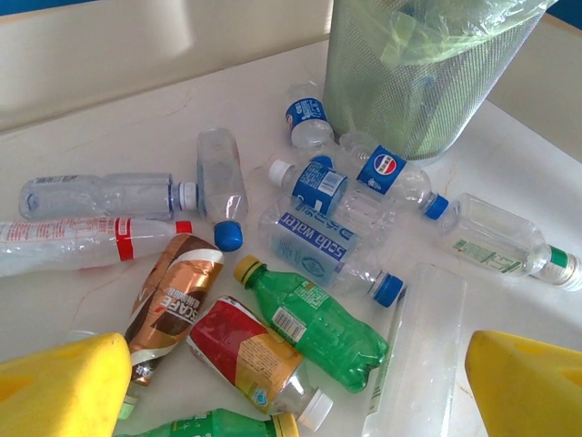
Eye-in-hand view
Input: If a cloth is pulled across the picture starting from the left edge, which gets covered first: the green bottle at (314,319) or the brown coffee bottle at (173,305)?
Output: The brown coffee bottle
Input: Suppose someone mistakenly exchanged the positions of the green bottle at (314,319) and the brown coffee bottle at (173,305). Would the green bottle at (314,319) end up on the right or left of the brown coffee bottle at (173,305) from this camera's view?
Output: Left
